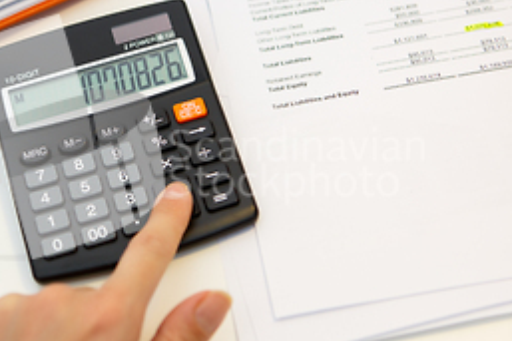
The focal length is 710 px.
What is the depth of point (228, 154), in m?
0.323
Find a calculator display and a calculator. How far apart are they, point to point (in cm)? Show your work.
Calculator display: at (98, 84), depth ≈ 34.2 cm
Calculator: at (112, 136), depth ≈ 33.0 cm
Gap in the image plane ≈ 2.6 cm
Depth gap = 34.2 − 33.0 = 1.2 cm
Total distance = √(gap in the image plane² + depth gap²) = √(2.6² + 1.2²) = 2.9 cm
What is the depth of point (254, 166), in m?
0.327
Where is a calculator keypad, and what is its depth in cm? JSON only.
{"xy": [126, 176], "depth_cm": 32.2}
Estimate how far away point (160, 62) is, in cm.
34.5
